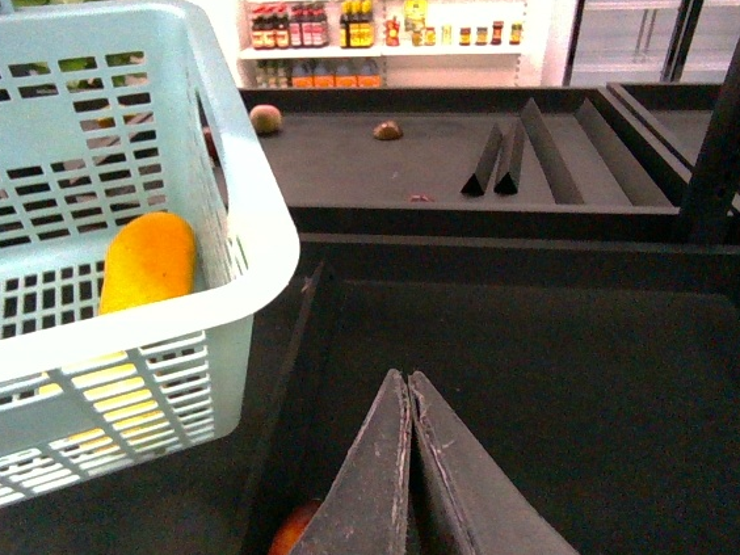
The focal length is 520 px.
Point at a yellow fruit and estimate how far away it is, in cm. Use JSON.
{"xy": [150, 256], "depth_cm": 37.4}
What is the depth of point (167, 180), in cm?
42.9
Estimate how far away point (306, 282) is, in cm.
82.5
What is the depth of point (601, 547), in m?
0.469
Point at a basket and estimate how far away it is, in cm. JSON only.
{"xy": [78, 105], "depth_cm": 37.8}
